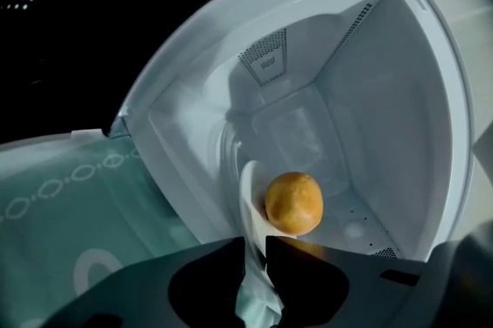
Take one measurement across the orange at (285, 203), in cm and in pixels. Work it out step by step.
True span ~ 5.2 cm
Opposite edges: (265, 203), (322, 203)
Apparent span = 322 - 265 = 57 px
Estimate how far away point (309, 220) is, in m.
0.105
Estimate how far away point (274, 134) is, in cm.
31.9
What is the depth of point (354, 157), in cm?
24.5
